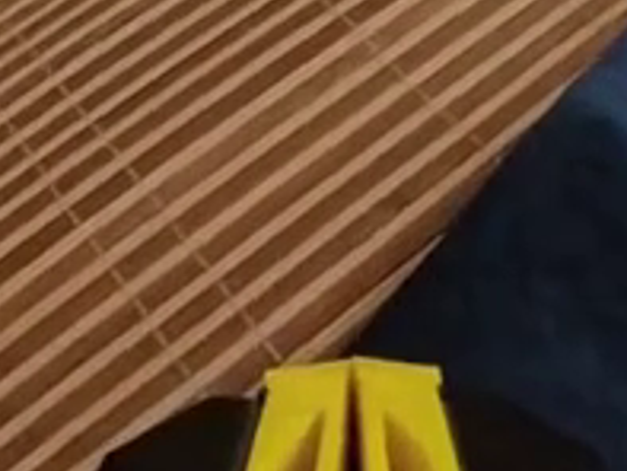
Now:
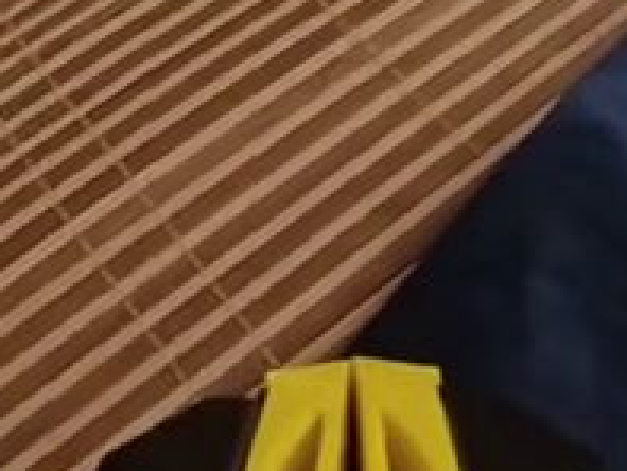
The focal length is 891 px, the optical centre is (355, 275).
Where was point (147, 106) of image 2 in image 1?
[157, 111]
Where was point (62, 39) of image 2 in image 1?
[74, 48]
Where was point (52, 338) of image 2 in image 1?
[65, 341]
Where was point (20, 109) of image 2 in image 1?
[34, 118]
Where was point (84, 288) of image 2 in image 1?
[95, 291]
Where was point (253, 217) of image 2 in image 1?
[259, 218]
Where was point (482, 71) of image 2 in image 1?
[487, 66]
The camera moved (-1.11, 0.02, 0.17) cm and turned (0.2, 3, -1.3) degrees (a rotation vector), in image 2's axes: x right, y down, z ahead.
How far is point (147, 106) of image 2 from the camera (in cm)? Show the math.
Match in image 1: (157, 111)
Lens distortion: small
With the camera's turn undone = (157, 111) rotated by (-0.2, -3, 1.3) degrees = (111, 107)
Shift in x = 111 - 147 = -36 px
Pixels from centre = 111 - 355 = -244 px
Depth = (focal length × move right - pixels from centre × move ahead) / shift = (891 × (-1.11) - (-244) × 0.17) / (-36) = (-989.01 - (-41.48)) / (-36) = -947.53 / (-36) = 26.3 cm
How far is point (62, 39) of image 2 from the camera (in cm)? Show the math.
Match in image 1: (74, 48)
Lens distortion: too large to triangulate
Estimated depth ≈ 28.3 cm
